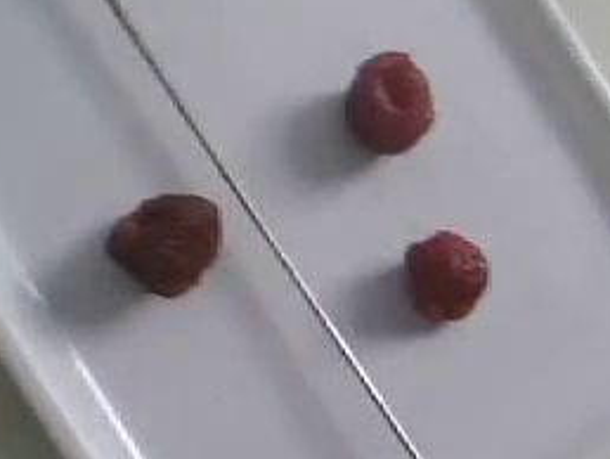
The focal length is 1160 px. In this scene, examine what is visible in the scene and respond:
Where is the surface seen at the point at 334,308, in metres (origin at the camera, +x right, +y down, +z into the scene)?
(0.009, 0.023, 0.334)

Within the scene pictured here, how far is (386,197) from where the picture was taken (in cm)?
34.4

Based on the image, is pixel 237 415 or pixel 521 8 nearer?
pixel 237 415

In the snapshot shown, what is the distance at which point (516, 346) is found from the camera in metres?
0.343

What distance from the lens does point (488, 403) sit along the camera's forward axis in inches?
13.30

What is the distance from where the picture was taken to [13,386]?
1.022 ft

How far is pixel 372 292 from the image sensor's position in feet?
1.106

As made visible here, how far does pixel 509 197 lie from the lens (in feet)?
1.158

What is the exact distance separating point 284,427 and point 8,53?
128 millimetres

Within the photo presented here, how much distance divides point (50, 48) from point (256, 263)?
0.082 metres

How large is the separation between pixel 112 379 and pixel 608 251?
155 millimetres

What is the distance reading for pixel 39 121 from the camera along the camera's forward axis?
327mm

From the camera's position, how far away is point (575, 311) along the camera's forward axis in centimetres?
35.0

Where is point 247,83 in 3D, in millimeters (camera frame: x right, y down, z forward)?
(-17, -42, 342)

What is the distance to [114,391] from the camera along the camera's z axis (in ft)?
1.036

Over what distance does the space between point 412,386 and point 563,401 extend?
4.8 cm

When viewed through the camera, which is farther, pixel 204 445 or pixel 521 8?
pixel 521 8

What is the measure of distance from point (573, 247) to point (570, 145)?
3.2 cm

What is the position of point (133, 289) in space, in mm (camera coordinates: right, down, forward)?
(-47, 17, 322)

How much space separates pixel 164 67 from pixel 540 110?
116mm
